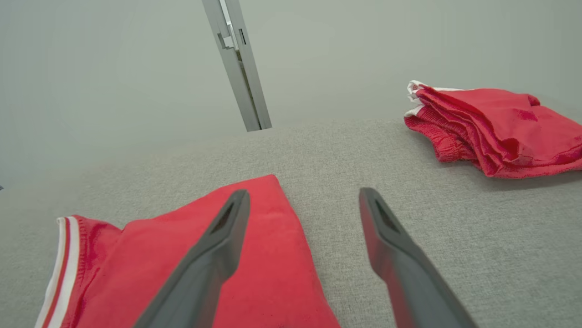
For this image, determine the depth of the point at (302,194). [inches]
11.2 inches
does the point at (58,23) sit closer to the lens than the point at (147,252) does
(Y/N)
N
What is the depth value of the point at (157,211), in inches?
12.2 inches
How much distance separates the camera from the point at (415,34), in inches?
25.6 inches
Which sits closer to the camera, the point at (527,141) or the point at (134,210), in this frame?
The point at (527,141)
Measure the point at (415,34) to the point at (134,210), straight line. [inches]
26.9 inches
Roughly how far is the point at (157,211) from the point at (58,23) in the actual scene, in inches?
26.7 inches
Kindly provide the distance between the point at (527,141) and the point at (147,252). [inches]
13.6 inches
